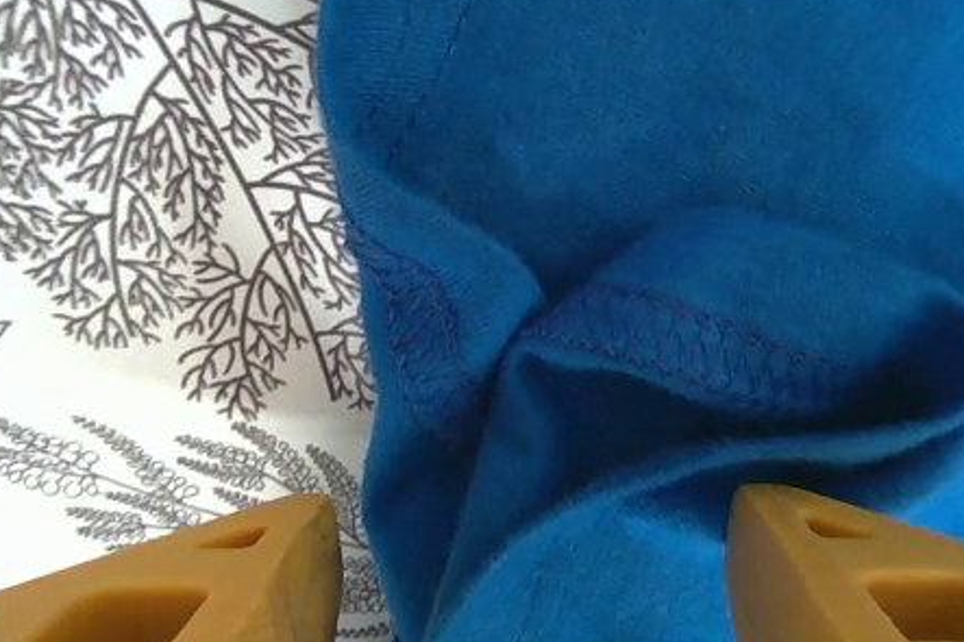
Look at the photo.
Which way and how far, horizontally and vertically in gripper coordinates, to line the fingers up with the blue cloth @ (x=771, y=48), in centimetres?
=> 2.4 centimetres right, 5.0 centimetres up
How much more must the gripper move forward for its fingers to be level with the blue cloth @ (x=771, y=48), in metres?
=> approx. 0.016 metres
